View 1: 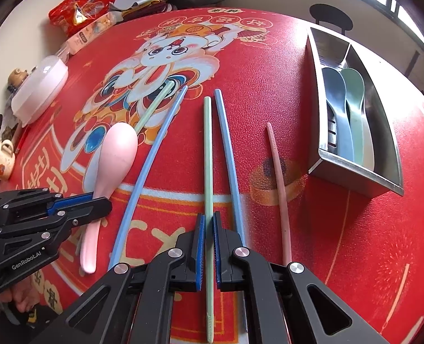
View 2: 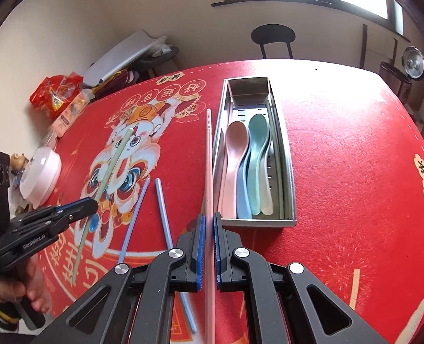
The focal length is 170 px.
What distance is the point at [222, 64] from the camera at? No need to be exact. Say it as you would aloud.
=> Eighteen inches.
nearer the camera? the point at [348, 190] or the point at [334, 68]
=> The point at [348, 190].
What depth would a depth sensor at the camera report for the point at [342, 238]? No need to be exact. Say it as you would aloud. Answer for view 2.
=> Six inches.
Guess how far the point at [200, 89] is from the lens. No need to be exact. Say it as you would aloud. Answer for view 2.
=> Sixteen inches.
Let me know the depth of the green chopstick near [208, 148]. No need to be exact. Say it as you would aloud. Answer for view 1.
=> Six inches.
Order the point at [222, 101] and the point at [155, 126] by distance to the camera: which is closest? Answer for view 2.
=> The point at [222, 101].
